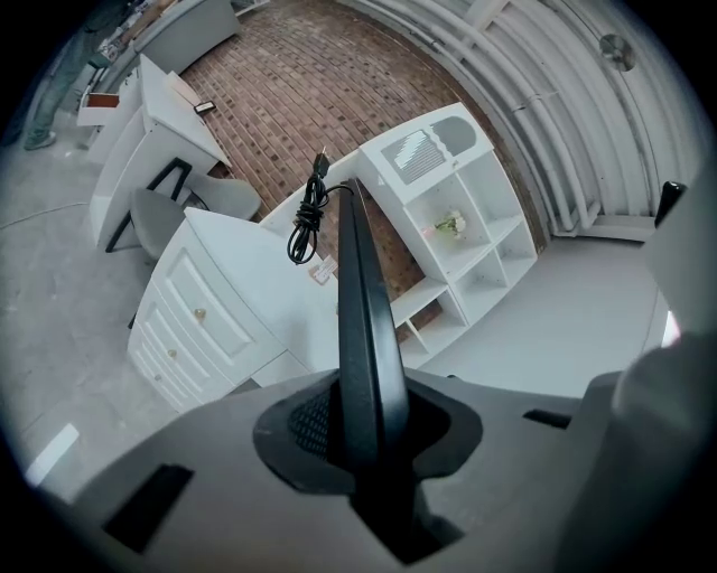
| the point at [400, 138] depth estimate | 56 centimeters. |
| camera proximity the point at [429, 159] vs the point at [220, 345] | The point at [220, 345]. |
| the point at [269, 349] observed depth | 35 centimeters. |
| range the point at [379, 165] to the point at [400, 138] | 17 centimeters. |
